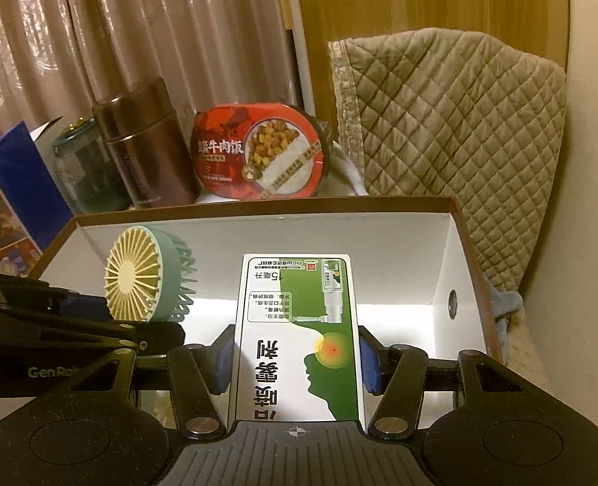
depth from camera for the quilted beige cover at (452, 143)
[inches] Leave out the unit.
17.2

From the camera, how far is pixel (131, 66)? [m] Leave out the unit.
1.064

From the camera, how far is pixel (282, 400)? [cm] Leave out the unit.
10.4

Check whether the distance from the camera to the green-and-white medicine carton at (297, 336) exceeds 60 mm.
Yes

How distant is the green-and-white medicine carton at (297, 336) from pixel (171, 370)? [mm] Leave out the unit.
54

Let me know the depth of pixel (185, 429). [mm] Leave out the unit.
54

